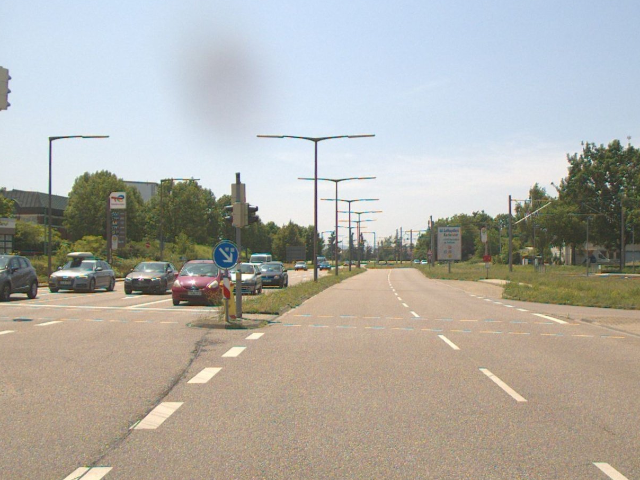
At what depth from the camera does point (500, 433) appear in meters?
7.64

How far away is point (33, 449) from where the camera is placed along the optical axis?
717 centimetres

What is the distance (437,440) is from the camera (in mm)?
7382

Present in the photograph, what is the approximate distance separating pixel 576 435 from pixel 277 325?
13674 mm

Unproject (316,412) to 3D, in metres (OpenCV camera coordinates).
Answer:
(-0.03, 1.69, 8.75)

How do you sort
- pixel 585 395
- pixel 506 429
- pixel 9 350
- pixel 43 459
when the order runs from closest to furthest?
1. pixel 43 459
2. pixel 506 429
3. pixel 585 395
4. pixel 9 350

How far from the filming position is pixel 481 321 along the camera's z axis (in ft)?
73.3

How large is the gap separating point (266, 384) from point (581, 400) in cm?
384

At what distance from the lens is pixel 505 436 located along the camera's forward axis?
24.7 ft

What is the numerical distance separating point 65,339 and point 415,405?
9583 mm

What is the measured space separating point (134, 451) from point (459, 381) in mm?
5181

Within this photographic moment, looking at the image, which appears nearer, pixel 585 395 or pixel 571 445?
pixel 571 445

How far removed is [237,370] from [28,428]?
4.24 metres

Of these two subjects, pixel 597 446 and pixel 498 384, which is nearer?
pixel 597 446

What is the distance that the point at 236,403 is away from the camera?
9.29m

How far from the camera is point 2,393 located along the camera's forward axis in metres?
9.96

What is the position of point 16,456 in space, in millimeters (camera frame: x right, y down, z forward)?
(-2373, 1622, 6849)

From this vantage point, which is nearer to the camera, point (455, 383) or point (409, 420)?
point (409, 420)

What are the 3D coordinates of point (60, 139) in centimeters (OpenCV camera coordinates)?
(-1620, -603, 5496)

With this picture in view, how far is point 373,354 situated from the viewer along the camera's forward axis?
46.5 ft

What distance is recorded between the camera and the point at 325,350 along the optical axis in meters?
14.8

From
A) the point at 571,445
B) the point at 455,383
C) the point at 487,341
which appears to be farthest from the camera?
the point at 487,341

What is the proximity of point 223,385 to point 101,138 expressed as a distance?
46.2 meters
